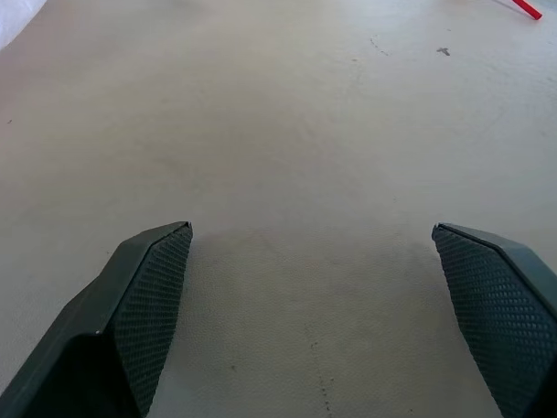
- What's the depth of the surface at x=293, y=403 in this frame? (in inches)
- 3.2 in
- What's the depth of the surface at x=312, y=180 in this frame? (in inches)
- 4.7 in
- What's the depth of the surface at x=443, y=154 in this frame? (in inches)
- 5.2 in
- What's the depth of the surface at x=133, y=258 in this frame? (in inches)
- 2.8 in
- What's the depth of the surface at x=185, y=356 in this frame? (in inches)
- 3.4 in
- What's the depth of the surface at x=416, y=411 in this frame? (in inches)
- 3.1 in
